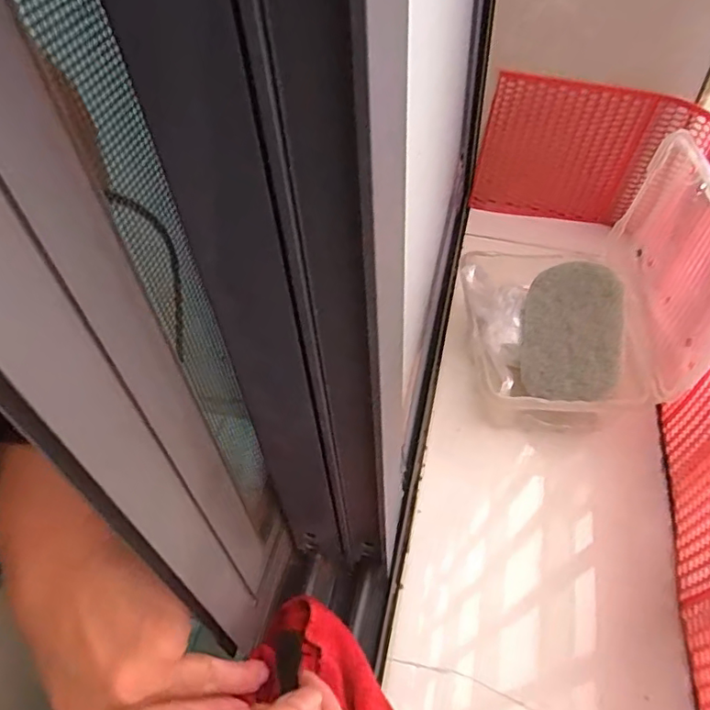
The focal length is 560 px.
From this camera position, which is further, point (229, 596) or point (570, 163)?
point (570, 163)

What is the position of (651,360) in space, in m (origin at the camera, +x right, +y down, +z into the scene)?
(0.248, 0.005, 0.467)

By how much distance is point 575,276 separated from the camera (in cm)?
48.2

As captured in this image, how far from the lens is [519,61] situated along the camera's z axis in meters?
0.623

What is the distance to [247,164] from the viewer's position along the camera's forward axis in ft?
0.500

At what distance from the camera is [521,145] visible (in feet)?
1.971

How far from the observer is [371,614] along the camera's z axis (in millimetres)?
384

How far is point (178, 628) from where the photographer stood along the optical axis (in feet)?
0.867

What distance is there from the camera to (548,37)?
56.7 centimetres

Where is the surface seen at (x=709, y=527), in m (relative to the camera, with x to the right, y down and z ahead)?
(0.237, 0.116, 0.373)

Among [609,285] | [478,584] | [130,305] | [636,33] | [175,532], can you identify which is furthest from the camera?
[478,584]

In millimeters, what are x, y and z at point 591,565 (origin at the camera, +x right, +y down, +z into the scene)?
(260, 231, 613)

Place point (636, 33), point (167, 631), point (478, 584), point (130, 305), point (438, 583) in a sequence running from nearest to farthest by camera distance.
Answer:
point (130, 305) → point (167, 631) → point (636, 33) → point (478, 584) → point (438, 583)

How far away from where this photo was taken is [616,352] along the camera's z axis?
17.30 inches

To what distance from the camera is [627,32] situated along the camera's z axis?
533mm

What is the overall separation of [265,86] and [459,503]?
106.4 centimetres

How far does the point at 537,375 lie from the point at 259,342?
0.313 meters

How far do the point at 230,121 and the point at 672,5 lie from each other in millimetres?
533

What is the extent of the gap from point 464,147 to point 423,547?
824 mm

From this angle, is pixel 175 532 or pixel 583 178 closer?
pixel 175 532

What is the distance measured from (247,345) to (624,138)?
1.723 feet

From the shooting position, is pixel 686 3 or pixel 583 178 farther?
pixel 583 178

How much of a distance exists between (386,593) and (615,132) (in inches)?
19.59
